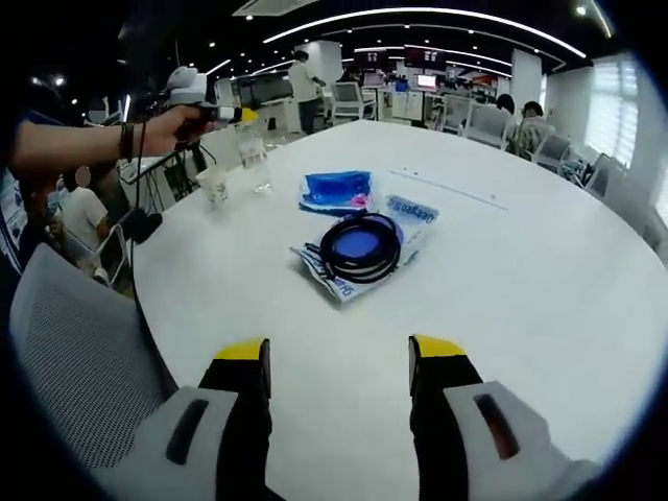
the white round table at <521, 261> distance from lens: 259 mm
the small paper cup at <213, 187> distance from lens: 397 mm
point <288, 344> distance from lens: 208 mm
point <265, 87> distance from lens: 4467 mm
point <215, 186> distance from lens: 399 mm
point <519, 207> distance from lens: 374 mm
